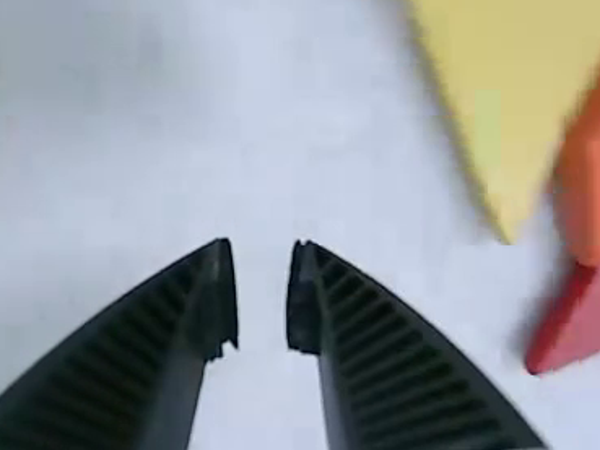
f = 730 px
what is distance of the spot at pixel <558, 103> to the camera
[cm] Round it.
16 cm

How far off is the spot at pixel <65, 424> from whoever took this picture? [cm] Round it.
9 cm

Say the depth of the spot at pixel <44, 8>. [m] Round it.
0.15 m

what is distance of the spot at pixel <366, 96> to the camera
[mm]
166 mm

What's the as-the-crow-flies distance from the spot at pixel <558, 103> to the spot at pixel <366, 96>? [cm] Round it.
4 cm

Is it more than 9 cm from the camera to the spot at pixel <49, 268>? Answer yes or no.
yes

